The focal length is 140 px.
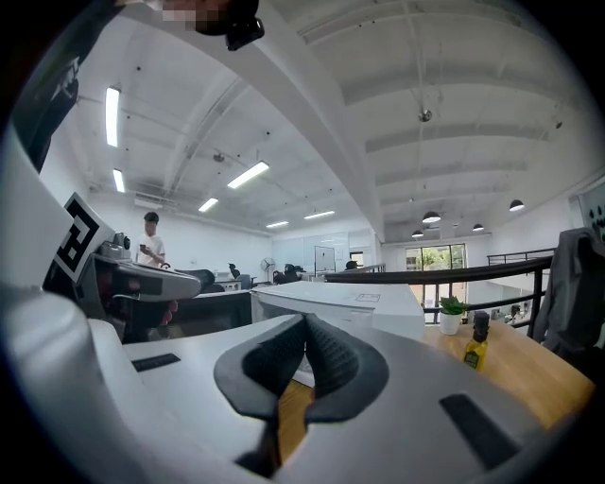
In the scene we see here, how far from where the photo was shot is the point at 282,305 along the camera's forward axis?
360 millimetres

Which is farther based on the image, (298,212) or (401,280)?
(298,212)

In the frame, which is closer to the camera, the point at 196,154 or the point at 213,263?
the point at 196,154

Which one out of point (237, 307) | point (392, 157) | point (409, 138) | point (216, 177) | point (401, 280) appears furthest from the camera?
point (216, 177)

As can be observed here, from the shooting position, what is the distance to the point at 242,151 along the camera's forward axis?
10.193ft

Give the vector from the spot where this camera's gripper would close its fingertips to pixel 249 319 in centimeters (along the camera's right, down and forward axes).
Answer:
(-17.1, 18.8, 29.5)

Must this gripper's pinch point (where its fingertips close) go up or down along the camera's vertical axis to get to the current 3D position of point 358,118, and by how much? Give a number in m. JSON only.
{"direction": "up", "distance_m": 2.670}

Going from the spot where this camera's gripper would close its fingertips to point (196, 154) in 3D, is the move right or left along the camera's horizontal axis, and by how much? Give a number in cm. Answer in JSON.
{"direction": "left", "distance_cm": 284.8}

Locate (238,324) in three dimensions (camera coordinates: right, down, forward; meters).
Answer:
(-0.200, 0.243, 0.371)

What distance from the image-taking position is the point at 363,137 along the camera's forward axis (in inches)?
112.34

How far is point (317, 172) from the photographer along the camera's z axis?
4.231 m

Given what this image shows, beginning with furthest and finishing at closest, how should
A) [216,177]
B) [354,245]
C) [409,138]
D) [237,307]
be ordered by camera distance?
1. [354,245]
2. [216,177]
3. [409,138]
4. [237,307]

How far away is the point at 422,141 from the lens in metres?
2.553

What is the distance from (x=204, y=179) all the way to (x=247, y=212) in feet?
9.595

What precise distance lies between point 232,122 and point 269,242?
19.825 ft

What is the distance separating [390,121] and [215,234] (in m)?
7.303

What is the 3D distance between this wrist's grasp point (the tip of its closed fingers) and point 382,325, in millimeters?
177

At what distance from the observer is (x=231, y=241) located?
6364mm

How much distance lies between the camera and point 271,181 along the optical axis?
178.02 inches

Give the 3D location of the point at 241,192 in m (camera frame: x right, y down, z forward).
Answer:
(-2.440, -1.933, 5.013)

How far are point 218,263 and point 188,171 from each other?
12.955ft

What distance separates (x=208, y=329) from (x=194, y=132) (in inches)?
143.29

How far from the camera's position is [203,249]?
5.418m

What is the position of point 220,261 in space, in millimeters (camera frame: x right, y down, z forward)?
(-3846, 827, 5906)

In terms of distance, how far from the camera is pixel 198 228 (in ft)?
17.505

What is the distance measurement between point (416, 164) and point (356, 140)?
2.173 metres

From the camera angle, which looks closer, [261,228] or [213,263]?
[213,263]
